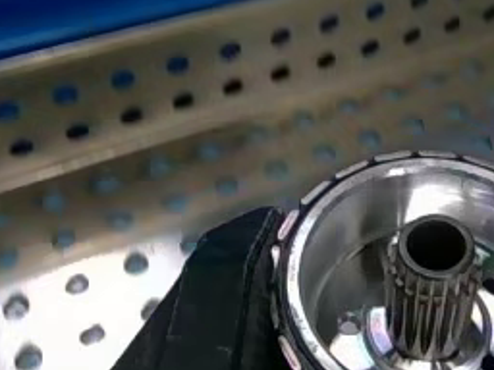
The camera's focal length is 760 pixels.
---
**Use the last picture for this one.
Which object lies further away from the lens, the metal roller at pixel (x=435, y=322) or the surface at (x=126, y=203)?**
the surface at (x=126, y=203)

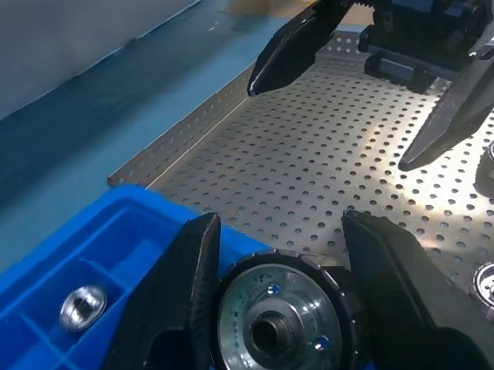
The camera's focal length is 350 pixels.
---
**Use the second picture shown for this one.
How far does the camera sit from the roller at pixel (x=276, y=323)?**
78 mm

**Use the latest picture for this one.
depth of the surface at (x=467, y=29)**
156 mm

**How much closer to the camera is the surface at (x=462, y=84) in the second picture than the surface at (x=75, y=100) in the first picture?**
63 mm

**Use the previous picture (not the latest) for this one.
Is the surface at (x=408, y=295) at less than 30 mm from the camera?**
no

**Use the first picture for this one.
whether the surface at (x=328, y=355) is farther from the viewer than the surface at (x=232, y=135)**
no

